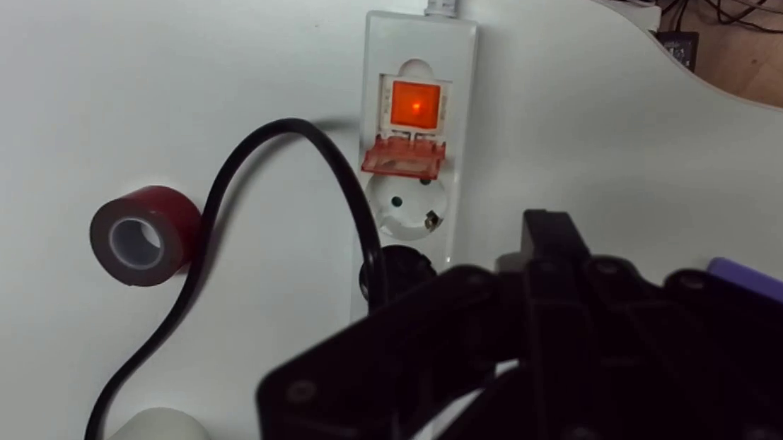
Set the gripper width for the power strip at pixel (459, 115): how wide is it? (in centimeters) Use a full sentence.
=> The physical width of the power strip at pixel (459, 115) comes out to 4.7cm.
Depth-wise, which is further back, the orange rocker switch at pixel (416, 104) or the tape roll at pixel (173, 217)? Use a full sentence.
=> In terms of distance to the camera, between the orange rocker switch at pixel (416, 104) and the tape roll at pixel (173, 217) the larger belongs to the tape roll.
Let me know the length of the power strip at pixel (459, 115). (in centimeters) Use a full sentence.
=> The length of the power strip at pixel (459, 115) is about 10.6cm.
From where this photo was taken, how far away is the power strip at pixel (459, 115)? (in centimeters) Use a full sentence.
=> In camera coordinates, the power strip at pixel (459, 115) has a depth of 23.1cm.
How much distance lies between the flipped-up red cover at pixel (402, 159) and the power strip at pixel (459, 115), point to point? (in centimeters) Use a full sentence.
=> Taking depth into account, the flipped-up red cover at pixel (402, 159) and the power strip at pixel (459, 115) are 3.2cm apart.
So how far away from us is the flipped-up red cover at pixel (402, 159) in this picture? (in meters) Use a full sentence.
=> Measured from the camera, the flipped-up red cover at pixel (402, 159) is 0.224m away.
